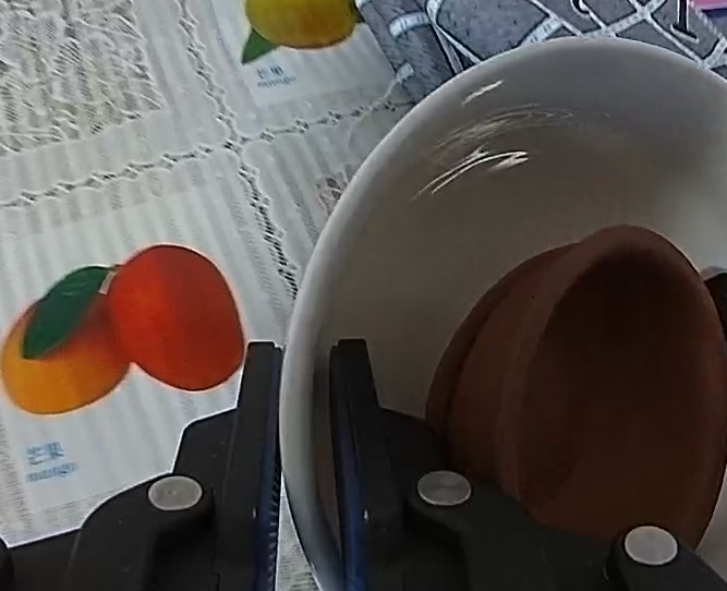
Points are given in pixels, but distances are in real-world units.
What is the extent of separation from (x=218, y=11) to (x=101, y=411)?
17.5 centimetres

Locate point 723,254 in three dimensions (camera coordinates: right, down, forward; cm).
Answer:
(8.3, -0.7, 13.9)

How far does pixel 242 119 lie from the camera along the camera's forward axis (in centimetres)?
25.2

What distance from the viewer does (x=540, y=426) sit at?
5.12 inches

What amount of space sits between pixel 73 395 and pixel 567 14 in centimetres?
25.6

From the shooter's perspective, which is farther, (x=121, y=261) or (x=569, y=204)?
(x=121, y=261)

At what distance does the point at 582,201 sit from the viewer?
13.8 centimetres

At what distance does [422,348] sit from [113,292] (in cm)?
12.9

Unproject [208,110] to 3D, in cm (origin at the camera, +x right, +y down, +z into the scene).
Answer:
(-6.0, -7.1, 25.0)

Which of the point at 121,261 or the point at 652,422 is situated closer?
the point at 652,422

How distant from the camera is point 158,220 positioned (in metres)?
0.229

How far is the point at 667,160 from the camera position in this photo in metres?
0.133

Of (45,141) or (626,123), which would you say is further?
(45,141)

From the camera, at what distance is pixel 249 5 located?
27.3cm

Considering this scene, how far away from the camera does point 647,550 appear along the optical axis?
72 millimetres

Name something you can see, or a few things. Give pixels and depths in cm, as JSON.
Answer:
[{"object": "fruit-print tablecloth", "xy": [50, 132], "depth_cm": 22.9}, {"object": "white bowl", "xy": [533, 143], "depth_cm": 12.8}]

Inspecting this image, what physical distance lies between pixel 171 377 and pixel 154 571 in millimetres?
149

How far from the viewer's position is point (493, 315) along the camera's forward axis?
0.358 feet
